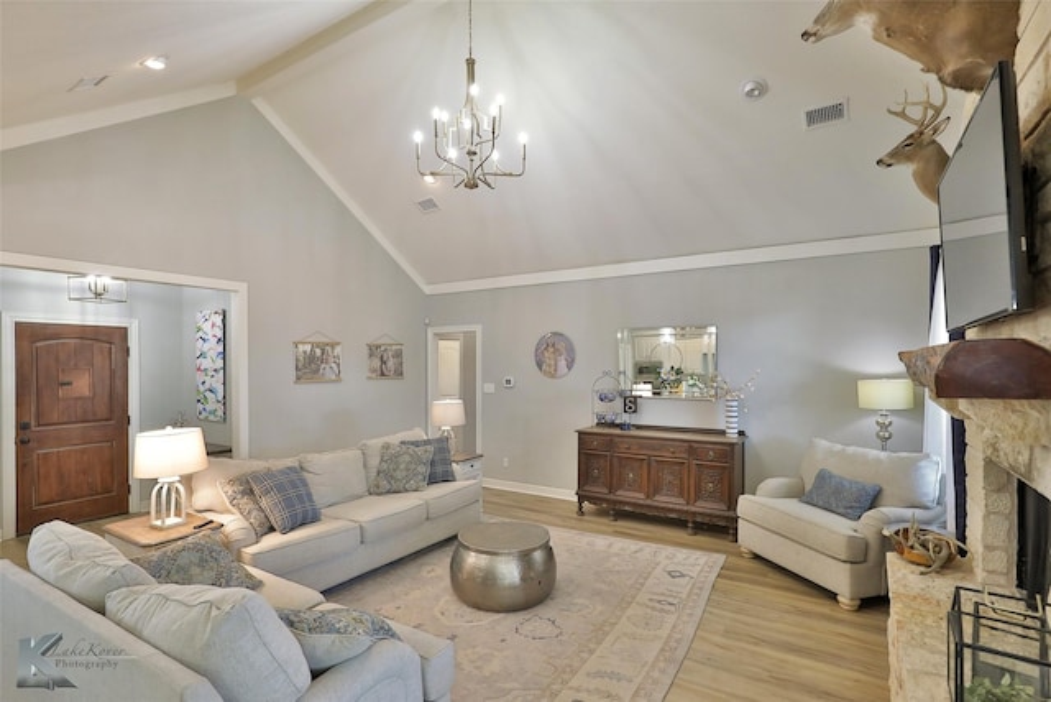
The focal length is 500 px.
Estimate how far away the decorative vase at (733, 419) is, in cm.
483.8
